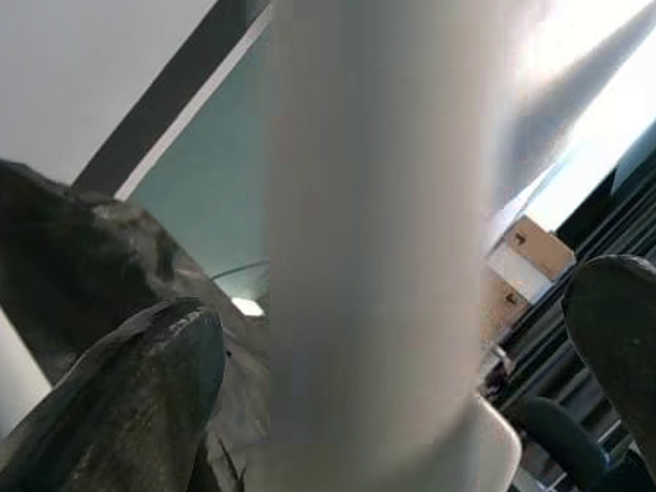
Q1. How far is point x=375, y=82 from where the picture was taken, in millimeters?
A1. about 80 millimeters

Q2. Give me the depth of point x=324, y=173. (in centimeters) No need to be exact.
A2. about 8 centimeters

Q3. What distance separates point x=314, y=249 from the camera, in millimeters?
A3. about 86 millimeters

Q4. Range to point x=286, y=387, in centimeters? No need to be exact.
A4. about 9 centimeters

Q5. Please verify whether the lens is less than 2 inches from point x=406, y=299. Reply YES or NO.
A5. NO

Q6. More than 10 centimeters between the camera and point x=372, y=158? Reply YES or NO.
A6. NO

